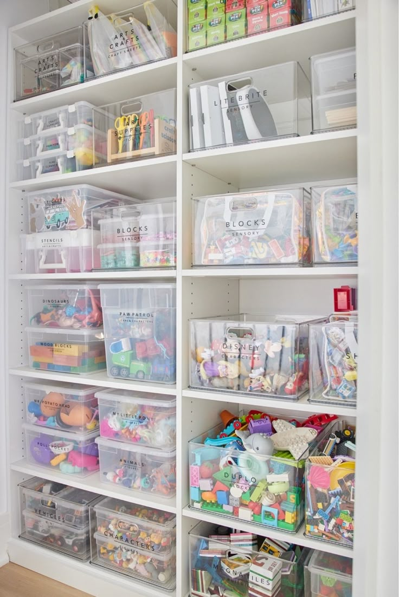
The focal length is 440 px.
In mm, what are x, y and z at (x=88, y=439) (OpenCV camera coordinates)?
(-407, 519, 1611)

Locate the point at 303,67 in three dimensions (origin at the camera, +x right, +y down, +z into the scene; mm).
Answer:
(325, -721, 1371)

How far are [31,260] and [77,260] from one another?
243mm

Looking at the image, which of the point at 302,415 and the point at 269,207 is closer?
the point at 269,207

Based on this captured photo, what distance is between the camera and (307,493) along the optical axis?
3.84ft

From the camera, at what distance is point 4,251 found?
5.64 ft

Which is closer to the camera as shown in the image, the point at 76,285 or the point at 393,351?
the point at 393,351

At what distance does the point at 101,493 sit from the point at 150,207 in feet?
3.20

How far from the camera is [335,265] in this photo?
1161 mm

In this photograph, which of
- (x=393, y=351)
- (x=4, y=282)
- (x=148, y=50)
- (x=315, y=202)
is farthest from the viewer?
(x=4, y=282)

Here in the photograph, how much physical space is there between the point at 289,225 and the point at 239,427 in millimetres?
691

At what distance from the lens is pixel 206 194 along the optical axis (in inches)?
57.9

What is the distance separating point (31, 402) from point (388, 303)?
4.69 ft

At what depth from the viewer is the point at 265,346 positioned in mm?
1237

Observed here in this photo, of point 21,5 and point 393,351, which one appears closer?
point 393,351

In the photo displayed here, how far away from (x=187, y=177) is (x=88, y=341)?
688mm

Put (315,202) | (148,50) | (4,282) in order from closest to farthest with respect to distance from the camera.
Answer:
(315,202) < (148,50) < (4,282)

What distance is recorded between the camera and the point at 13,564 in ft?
5.56

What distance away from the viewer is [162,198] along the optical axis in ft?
6.14

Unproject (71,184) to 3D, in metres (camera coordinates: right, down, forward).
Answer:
(-0.50, -0.44, 1.70)

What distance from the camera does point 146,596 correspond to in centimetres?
140

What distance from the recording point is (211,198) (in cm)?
132

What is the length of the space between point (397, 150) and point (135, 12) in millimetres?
1166
